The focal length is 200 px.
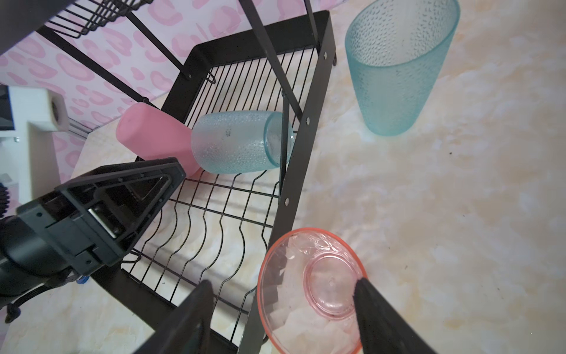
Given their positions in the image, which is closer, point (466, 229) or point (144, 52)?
point (466, 229)

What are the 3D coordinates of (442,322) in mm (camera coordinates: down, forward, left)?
(117, 170, -139)

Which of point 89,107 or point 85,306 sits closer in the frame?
point 85,306

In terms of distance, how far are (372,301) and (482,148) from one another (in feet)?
0.735

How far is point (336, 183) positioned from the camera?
9.86 inches

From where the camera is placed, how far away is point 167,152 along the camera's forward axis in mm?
284

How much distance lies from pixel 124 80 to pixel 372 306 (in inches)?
28.24

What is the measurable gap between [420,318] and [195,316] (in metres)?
0.200

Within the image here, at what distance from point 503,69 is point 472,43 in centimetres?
5.0

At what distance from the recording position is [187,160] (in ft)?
1.004

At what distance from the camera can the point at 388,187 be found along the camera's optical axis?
224 mm

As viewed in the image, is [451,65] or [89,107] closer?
[451,65]

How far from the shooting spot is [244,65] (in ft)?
1.346

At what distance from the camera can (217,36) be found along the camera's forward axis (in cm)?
44.6

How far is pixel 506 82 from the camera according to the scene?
212 mm

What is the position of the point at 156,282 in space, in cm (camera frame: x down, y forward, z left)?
(15.6, 31.4, 19.8)

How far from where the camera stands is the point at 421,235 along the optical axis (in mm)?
197

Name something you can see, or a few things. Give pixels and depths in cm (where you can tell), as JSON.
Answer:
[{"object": "pinkish ribbed cup", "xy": [312, 291]}, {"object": "frosted tumbler", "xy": [235, 142], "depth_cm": 21.6}]
